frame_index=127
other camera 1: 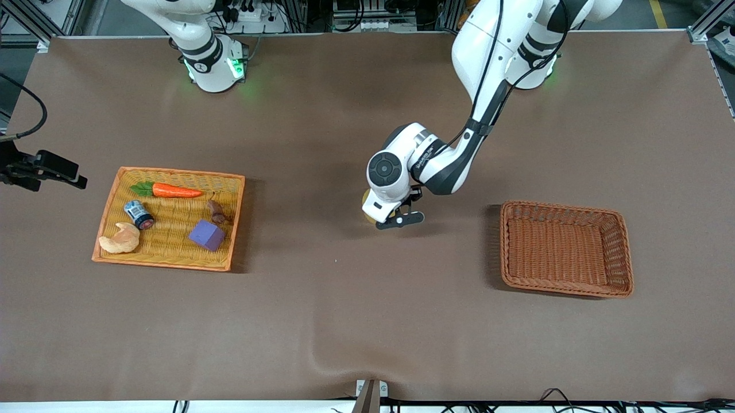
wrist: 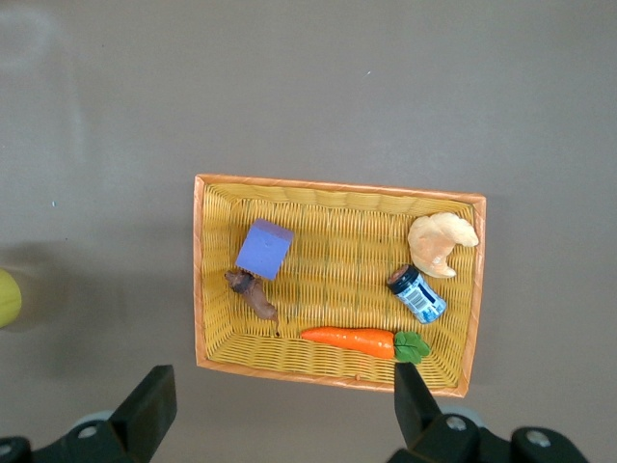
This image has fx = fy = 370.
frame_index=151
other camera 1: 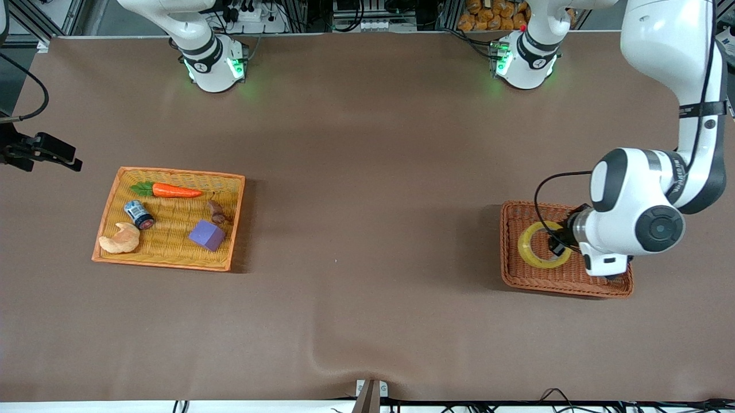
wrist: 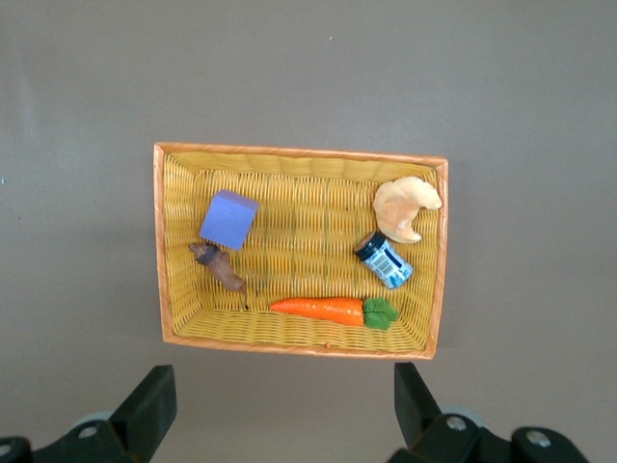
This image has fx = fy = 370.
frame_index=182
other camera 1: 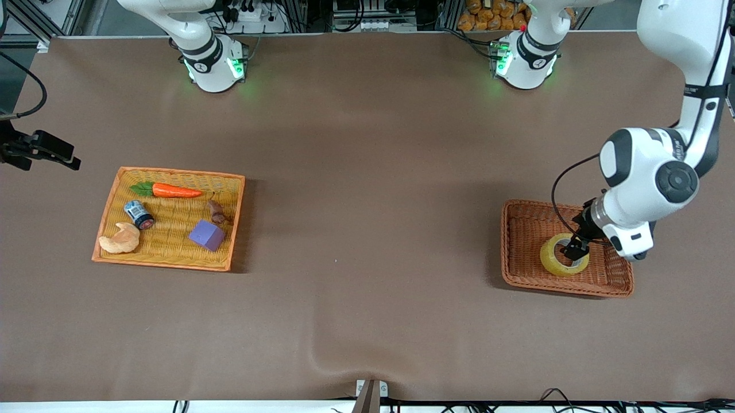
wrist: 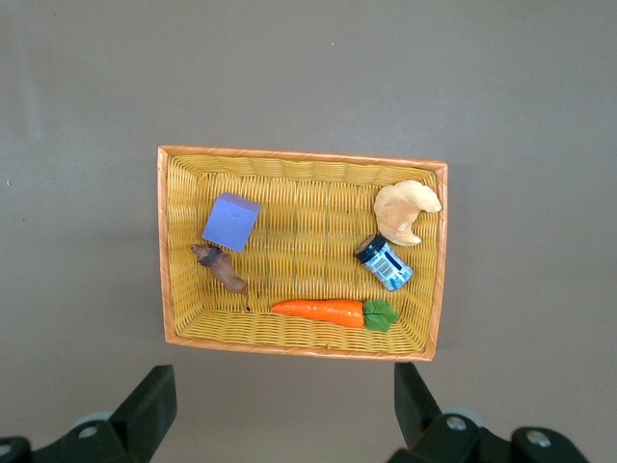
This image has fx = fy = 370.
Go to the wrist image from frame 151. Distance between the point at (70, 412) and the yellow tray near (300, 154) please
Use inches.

about 23.0 in

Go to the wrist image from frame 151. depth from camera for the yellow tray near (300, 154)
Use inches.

about 19.3 in

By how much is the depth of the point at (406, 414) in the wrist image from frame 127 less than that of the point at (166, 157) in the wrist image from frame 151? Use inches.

14.3 in

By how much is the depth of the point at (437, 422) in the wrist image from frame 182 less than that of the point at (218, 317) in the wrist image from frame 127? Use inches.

18.1 in

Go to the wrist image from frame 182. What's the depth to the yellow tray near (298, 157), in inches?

about 19.6 in

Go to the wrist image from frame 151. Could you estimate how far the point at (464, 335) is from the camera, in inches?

about 23.3 in

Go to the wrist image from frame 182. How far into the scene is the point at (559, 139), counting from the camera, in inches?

about 21.7 in

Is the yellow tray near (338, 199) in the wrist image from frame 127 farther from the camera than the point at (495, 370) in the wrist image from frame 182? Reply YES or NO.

NO

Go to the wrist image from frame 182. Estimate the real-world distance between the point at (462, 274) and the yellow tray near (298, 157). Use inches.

about 12.4 in

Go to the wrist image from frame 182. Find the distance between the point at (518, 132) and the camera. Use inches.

about 21.7 in

